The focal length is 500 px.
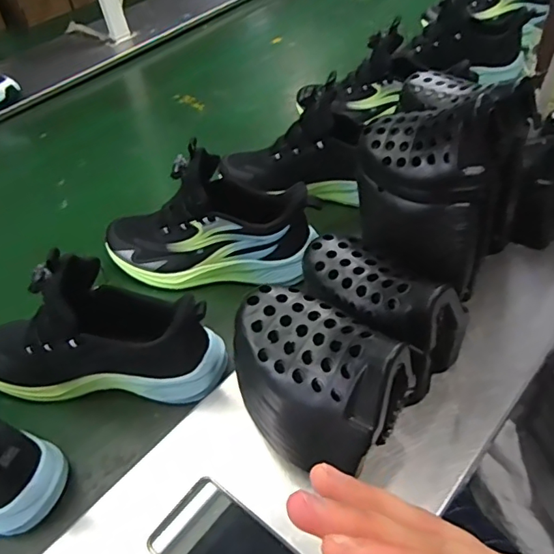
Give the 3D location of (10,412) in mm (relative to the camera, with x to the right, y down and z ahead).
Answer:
(-298, 152, 557)

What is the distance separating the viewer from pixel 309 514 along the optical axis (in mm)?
155

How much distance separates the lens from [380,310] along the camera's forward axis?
415 millimetres

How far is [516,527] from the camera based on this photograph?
81.6 cm

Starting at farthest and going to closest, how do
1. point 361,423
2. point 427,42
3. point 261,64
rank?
point 261,64 > point 427,42 > point 361,423

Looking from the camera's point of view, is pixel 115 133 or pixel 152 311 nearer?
pixel 152 311

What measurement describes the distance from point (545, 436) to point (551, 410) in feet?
0.23

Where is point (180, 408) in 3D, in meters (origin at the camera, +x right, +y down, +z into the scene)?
(-0.103, 0.140, 0.530)

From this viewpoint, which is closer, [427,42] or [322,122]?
[322,122]

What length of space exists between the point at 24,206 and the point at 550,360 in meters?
0.88

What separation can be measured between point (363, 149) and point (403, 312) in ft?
0.55

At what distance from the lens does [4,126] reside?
97.8 cm

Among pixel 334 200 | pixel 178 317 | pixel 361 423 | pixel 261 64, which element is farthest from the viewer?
pixel 261 64

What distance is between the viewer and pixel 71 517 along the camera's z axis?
18.54 inches

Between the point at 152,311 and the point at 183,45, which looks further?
the point at 183,45

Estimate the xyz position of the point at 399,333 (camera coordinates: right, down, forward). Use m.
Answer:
(0.102, 0.047, 0.415)

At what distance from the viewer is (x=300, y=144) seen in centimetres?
67.0

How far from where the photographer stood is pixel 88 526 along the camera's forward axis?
0.49 metres

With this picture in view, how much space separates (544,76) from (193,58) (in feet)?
2.52

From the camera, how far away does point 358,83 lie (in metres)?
0.80

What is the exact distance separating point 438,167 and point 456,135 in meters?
0.03

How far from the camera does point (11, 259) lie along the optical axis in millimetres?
723

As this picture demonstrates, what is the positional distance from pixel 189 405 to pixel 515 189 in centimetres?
41.7
